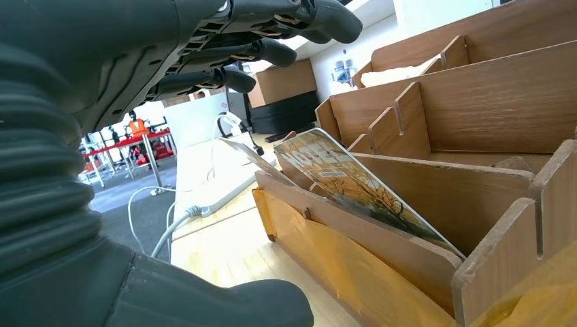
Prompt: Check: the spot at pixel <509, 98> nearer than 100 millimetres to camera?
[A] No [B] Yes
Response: [A] No

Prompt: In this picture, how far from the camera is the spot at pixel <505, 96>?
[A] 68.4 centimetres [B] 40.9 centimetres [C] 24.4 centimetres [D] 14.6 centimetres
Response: [D] 14.6 centimetres

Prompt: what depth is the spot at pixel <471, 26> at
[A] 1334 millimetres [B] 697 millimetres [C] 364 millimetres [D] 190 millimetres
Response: [D] 190 millimetres

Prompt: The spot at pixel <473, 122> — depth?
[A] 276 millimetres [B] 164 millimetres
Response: [B] 164 millimetres

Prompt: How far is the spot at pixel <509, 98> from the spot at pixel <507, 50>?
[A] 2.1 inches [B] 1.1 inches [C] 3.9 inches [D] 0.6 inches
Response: [A] 2.1 inches

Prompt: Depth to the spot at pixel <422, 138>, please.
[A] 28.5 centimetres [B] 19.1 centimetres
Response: [B] 19.1 centimetres

